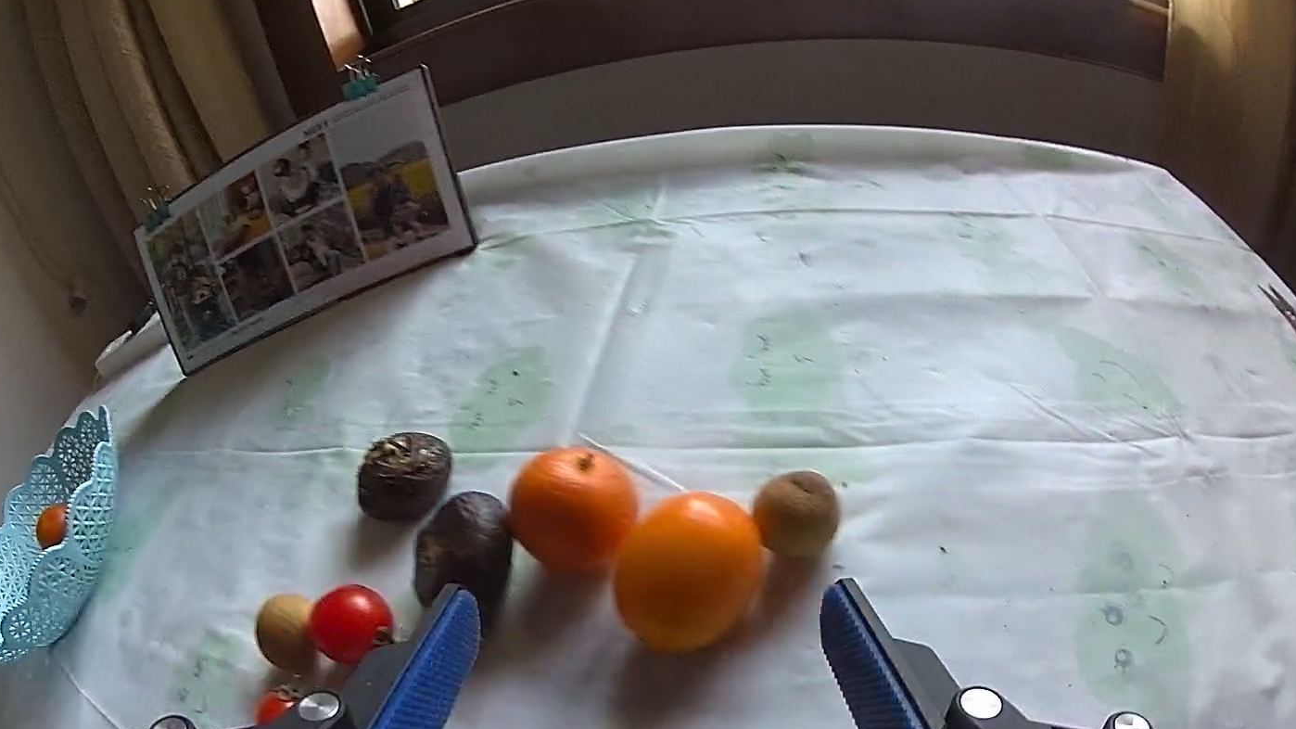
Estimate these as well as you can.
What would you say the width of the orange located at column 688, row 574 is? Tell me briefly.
I'd say 4.3 centimeters.
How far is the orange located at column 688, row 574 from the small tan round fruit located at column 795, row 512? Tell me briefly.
My estimate is 3.7 centimeters.
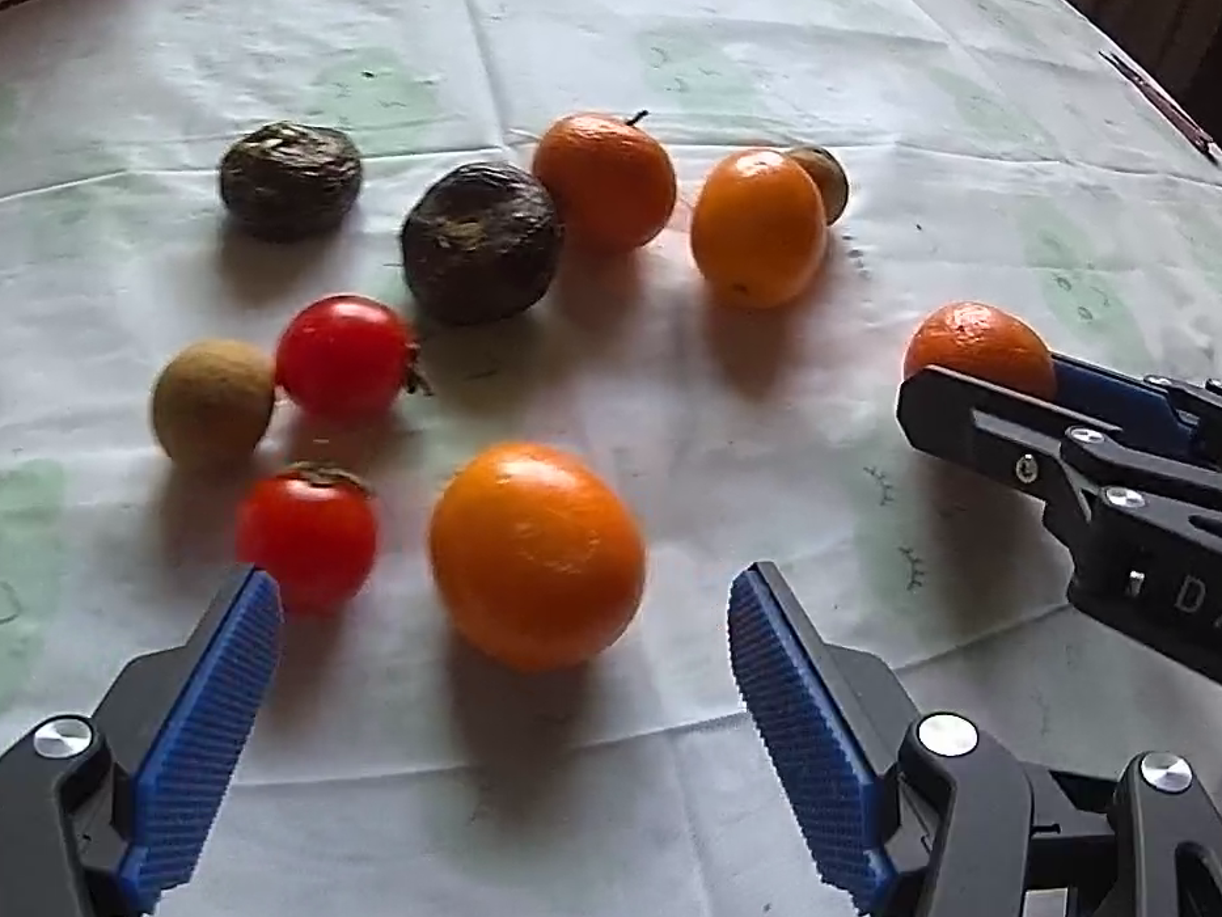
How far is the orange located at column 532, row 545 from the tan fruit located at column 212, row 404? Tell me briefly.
My estimate is 6.8 centimeters.
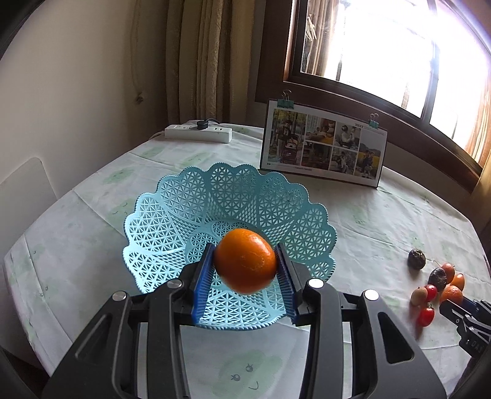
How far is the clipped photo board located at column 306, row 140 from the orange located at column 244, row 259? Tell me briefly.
My estimate is 31.9 centimeters.
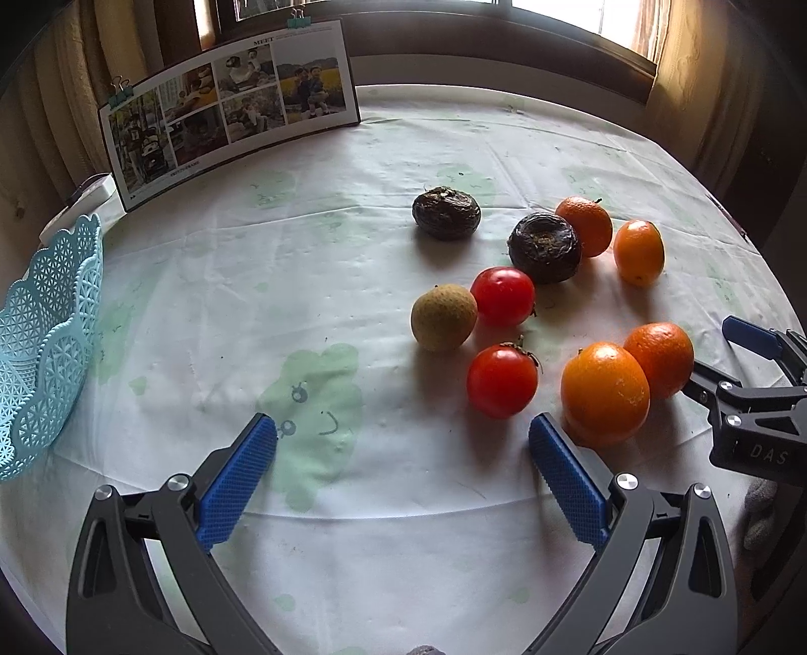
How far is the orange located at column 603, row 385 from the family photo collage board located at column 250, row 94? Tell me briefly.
My estimate is 37.6 centimeters.
